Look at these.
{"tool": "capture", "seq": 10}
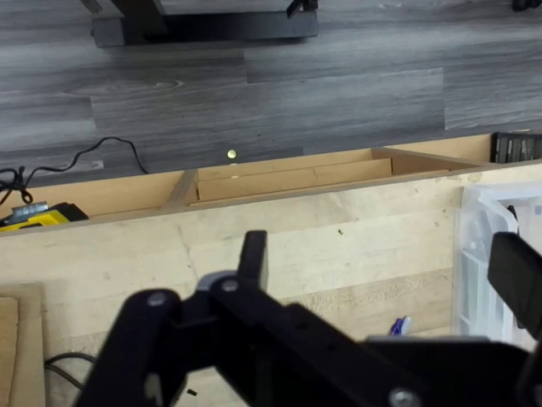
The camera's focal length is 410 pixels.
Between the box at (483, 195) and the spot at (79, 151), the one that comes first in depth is the box at (483, 195).
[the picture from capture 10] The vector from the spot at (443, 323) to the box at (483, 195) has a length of 0.214 meters.
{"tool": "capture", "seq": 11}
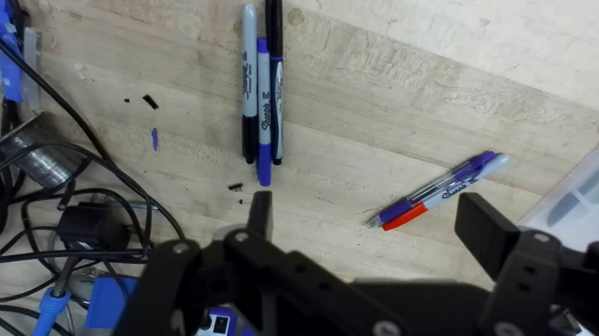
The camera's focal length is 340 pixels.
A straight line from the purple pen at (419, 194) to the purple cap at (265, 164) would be 0.156 meters long.
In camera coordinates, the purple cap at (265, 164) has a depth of 0.315 meters.
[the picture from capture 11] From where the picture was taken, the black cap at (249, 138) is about 0.299 meters away.
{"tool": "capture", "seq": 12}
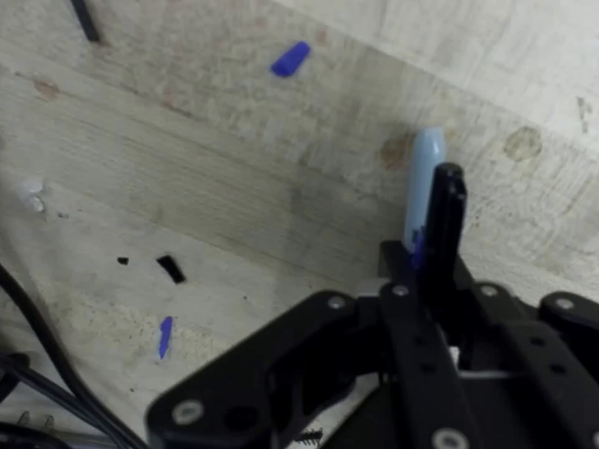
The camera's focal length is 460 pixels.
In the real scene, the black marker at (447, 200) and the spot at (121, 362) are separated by 0.174 meters, point to point.
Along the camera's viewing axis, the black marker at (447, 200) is 0.119 meters out.
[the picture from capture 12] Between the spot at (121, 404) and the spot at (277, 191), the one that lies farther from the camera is the spot at (121, 404).
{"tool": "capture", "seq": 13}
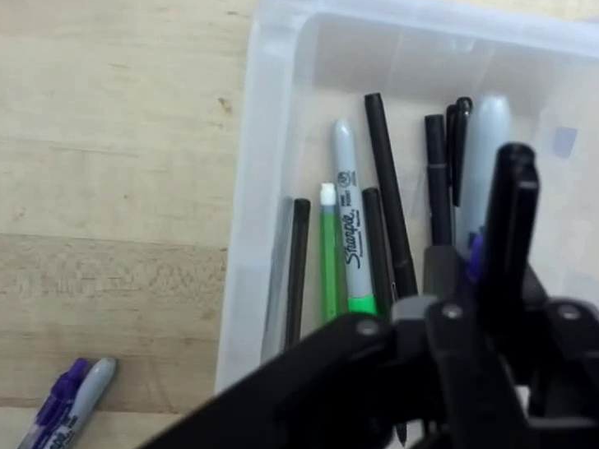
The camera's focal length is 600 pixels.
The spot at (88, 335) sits 0.319 meters from the camera.
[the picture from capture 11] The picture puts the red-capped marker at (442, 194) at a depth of 0.332 meters.
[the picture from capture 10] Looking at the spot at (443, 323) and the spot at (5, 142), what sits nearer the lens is the spot at (443, 323).
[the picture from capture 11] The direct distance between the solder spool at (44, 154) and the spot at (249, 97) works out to 0.176 meters.
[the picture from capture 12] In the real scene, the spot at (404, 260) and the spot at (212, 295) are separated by 0.088 meters, point to point.
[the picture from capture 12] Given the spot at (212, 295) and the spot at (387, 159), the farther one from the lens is the spot at (212, 295).
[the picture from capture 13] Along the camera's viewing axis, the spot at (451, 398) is 0.090 meters out.
